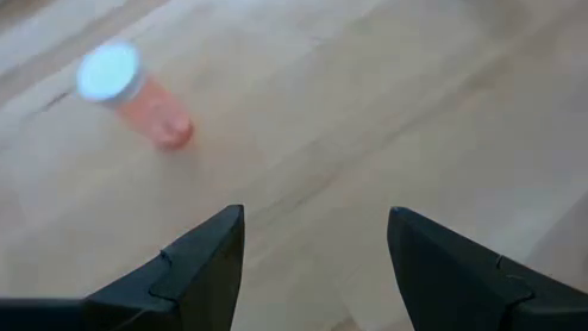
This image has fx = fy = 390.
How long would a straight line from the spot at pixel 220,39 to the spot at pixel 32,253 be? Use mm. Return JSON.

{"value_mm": 148}

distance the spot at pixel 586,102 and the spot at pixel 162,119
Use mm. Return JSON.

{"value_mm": 194}

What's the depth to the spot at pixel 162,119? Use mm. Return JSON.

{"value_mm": 179}

